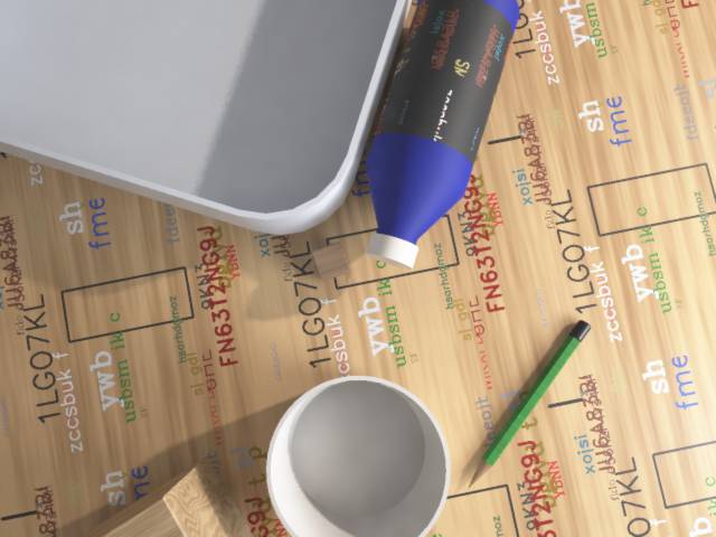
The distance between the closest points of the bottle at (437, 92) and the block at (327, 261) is 0.015 m.
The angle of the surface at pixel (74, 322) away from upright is 90°.
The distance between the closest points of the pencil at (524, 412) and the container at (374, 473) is 0.028 m.
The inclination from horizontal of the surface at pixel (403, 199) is 30°.
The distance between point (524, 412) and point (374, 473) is 0.105 m.
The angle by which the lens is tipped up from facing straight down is 5°.
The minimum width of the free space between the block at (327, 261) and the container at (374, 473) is 0.063 m.
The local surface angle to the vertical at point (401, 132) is 59°.
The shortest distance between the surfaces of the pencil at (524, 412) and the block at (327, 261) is 0.141 m.
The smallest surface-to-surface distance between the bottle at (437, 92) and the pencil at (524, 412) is 0.113 m.
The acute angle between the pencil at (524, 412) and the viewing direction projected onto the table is 37°.
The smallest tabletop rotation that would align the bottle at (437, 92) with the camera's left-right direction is 72°.
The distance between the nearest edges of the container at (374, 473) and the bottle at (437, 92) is 0.069 m.
